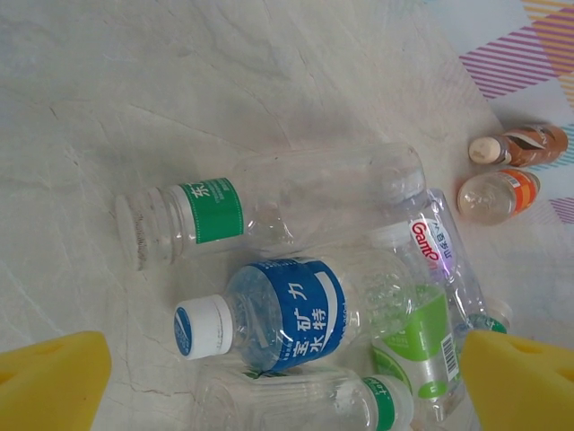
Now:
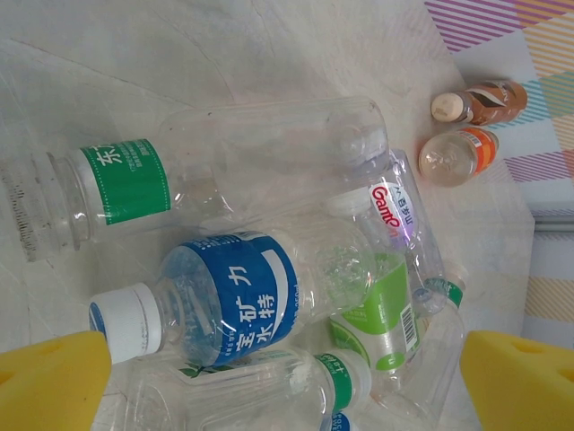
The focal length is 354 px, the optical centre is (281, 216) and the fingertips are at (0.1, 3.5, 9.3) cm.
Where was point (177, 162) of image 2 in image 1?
[250, 196]
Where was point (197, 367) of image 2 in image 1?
[257, 372]
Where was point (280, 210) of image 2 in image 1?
[329, 239]
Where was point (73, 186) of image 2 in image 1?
[175, 212]
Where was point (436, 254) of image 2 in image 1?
[476, 289]
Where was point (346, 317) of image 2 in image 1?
[388, 343]
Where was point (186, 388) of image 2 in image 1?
[249, 386]
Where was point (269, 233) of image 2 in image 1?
[320, 258]
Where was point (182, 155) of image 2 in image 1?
[254, 191]
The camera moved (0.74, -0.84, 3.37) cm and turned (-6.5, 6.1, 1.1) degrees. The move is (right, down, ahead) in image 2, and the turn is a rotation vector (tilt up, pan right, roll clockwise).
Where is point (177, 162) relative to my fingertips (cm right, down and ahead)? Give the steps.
In image 1: (250, 196)
Lens distortion: small
Without the rotation = (250, 196) rotated by (6.5, -6.1, -1.1) degrees = (210, 156)
Shift in x = 210 - 177 = 33 px
Pixels from centre = 210 - 281 = -71 px
Depth = (focal length * move right - pixels from centre * move ahead) / shift = (354 * 0.74 - (-71) * 3.37) / 33 = (261.96 - (-239.27)) / 33 = 501.23 / 33 = 15.2 cm
Right of the camera = (x - centre x) * depth / focal length = (177 - 281) * 15.2 / 354 = -4.5 cm
Down from the camera = (y - centre y) * depth / focal length = (162 - 216) * 15.2 / 354 = -2.3 cm
Offset = (right, down, depth) - fingertips = (-4.5, -2.3, 15.2) - (0.1, 3.5, 9.3) = (-4.6, -5.8, 5.9) cm
Is that point where the fingertips would close? no
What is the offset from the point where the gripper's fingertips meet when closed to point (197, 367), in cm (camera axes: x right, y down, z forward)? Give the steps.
In image 1: (257, 372)
Lens distortion: small
Without the rotation = (257, 372) rotated by (6.5, -6.1, -1.1) degrees = (223, 328)
Shift in y = 328 - 367 = -39 px
Pixels from centre = 328 - 216 = 112 px
Depth = (focal length * move down - pixels from centre * move ahead) / shift = (354 * (-0.84) - 112 * 3.37) / (-39) = (-297.36 - 377.44) / (-39) = -674.8 / (-39) = 17.3 cm
Right of the camera = (x - centre x) * depth / focal length = (197 - 281) * 17.3 / 354 = -4.1 cm
Down from the camera = (y - centre y) * depth / focal length = (367 - 216) * 17.3 / 354 = 7.4 cm
Offset = (right, down, depth) - fingertips = (-4.1, 7.4, 17.3) - (0.1, 3.5, 9.3) = (-4.2, 3.9, 8.0) cm
Is that point where the fingertips would close? no
